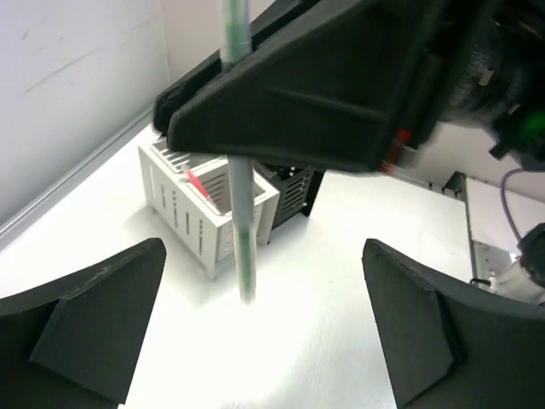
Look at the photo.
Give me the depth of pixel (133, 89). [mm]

~720 mm

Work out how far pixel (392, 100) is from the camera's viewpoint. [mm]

~117 mm

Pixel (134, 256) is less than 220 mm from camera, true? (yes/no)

yes

